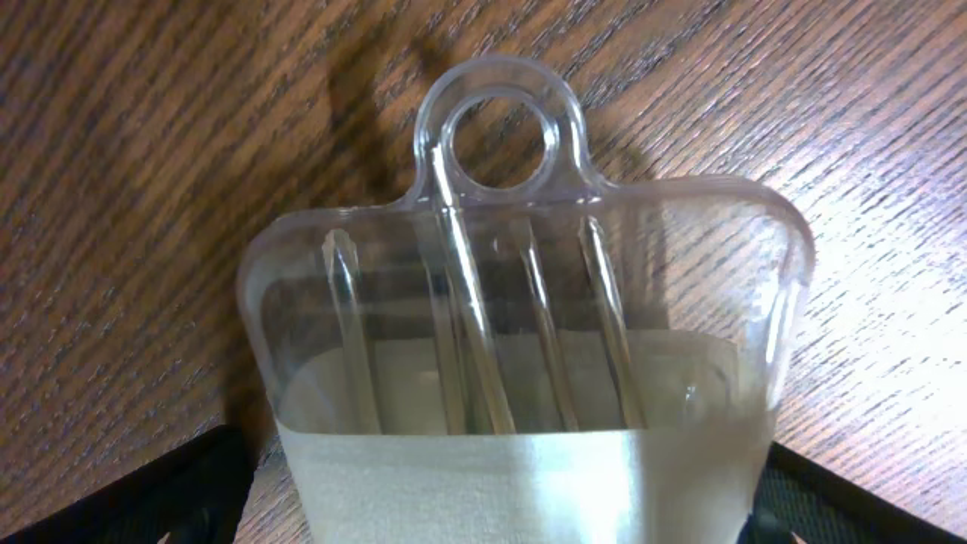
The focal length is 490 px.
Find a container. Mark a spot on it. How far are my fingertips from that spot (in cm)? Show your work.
Where the fingertips would meet: at (477, 450), depth ≈ 9.5 cm
Container: at (522, 339), depth ≈ 8.2 cm
Ahead = object depth - fingertip depth = 8.2 - 9.5 = -1.3 cm
Right of the fingertips ≈ 0.7 cm
Down from the fingertips ≈ -2.3 cm
Total distance = √(ahead² + right² + down²) = √((-1.3)² + 0.7² + (-2.3)²) = 2.7 cm
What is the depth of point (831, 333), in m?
0.088
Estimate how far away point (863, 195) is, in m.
0.080
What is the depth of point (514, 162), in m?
0.078
